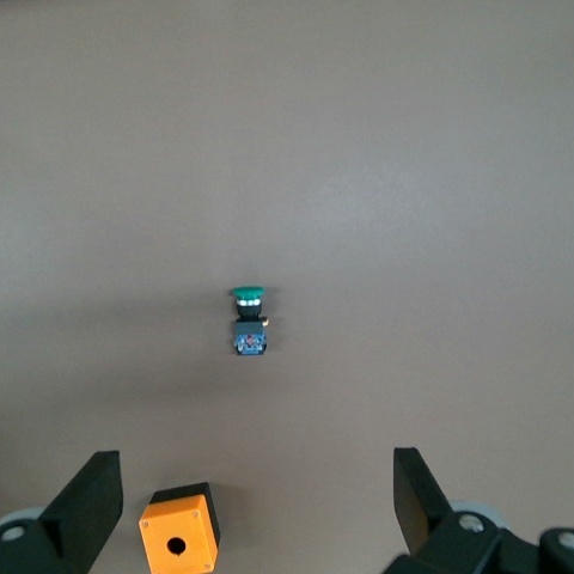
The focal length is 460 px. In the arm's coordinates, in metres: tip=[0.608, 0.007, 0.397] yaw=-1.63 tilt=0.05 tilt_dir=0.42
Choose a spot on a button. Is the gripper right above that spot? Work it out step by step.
Button: at (249, 321)
Going straight down, the gripper lands at: (284, 313)
Error right in the picture ≈ -0.040 m
Error up in the picture ≈ -0.004 m
Picture right, in the arm's axes = (cos(yaw), sin(yaw)) = (cos(-1.63), sin(-1.63)) = (-0.059, -0.998)
Picture up, in the arm's axes = (-sin(yaw), cos(yaw)) = (0.998, -0.059)
Move = error right × picture right + error up × picture up = -0.040 × (-0.059, -0.998) + (-0.004) × (0.998, -0.059) = (-0.002, 0.040) m
Target = tip + move = (0.608, 0.007) + (-0.002, 0.040) = (0.606, 0.047) m
Distance to move = √((-0.002)² + 0.040²) = 0.040 m
Lined up (within 0.02 m)? 0.040 ≥ 0.02, so no
